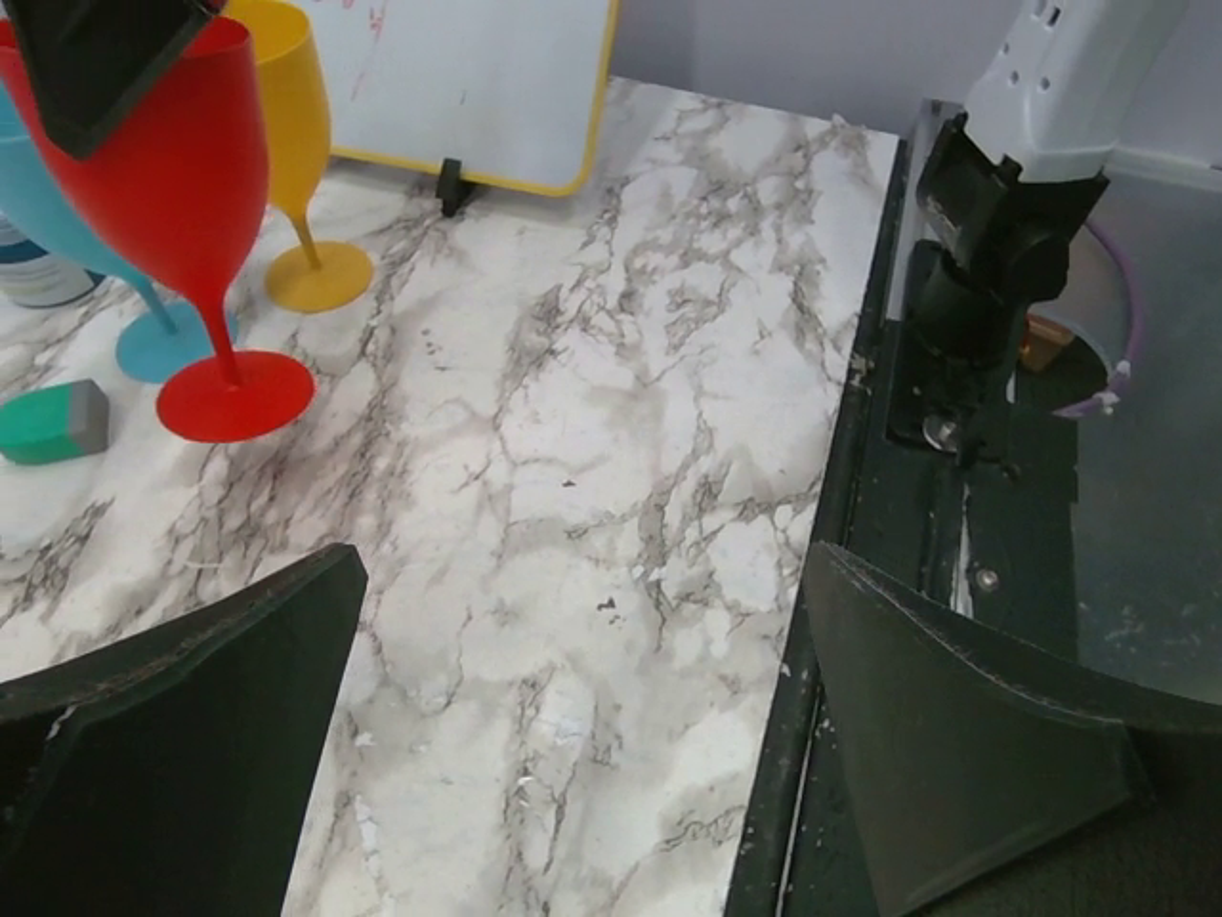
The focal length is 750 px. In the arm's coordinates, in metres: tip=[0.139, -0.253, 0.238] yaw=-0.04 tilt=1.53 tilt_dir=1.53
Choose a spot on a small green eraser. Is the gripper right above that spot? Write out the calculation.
Small green eraser: pixel (62, 421)
Spot straight below the gripper: (589, 825)
Error right in the image: about -0.307 m
Error up in the image: about 0.204 m
Image right, in the arm's axes = (cos(yaw), sin(yaw)) = (cos(-0.04), sin(-0.04)) = (0.999, -0.040)
Image up, in the arm's axes = (-sin(yaw), cos(yaw)) = (0.040, 0.999)
Move = error right * image right + error up * image up = -0.307 * (0.999, -0.040) + 0.204 * (0.040, 0.999) = (-0.299, 0.216) m
Target = tip + move = (0.139, -0.253) + (-0.299, 0.216) = (-0.160, -0.037) m
Length of the move = sqrt((-0.299)^2 + 0.216^2) = 0.369 m
Lined up (within 0.02 m)? 0.369 >= 0.02, so no
